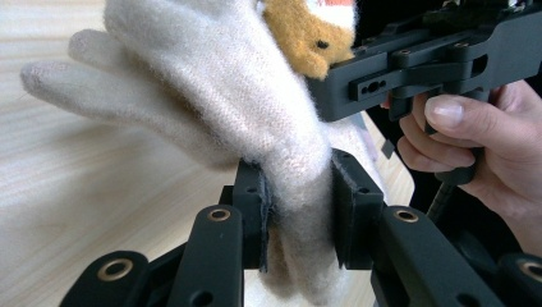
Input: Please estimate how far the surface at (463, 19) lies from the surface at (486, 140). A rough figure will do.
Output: about 6 cm
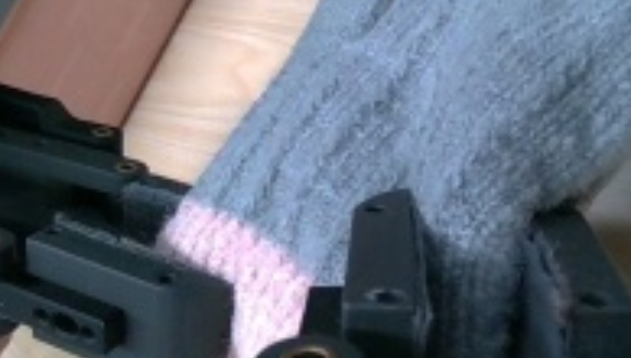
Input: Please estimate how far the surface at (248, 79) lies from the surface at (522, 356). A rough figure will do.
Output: about 25 cm
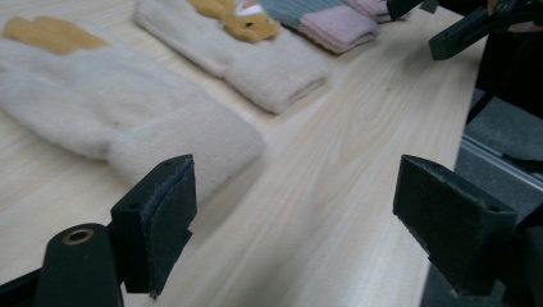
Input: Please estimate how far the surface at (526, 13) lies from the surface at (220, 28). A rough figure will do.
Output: about 22 cm
